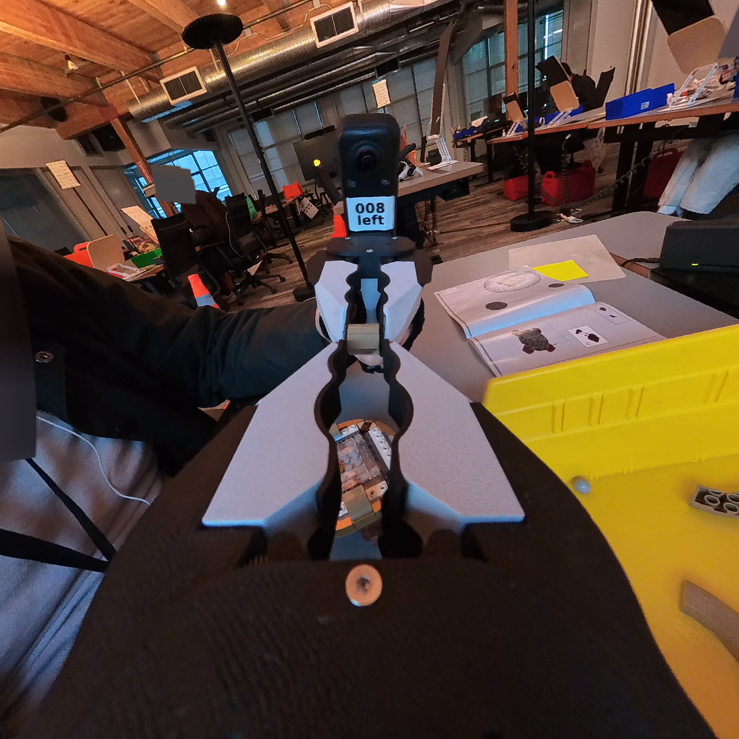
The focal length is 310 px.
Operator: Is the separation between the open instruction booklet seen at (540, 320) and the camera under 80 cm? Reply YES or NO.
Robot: YES
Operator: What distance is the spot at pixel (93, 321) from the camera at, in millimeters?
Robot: That's 335 mm.
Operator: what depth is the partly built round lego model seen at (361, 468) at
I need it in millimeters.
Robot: About 241 mm.
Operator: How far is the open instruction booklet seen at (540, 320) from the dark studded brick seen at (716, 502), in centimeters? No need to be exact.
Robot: That's roughly 27 cm.
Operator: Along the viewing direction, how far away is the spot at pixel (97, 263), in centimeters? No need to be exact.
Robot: It's roughly 237 cm from the lens.
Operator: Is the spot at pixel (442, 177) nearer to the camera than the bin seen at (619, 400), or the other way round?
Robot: The bin seen at (619, 400) is closer to the camera.
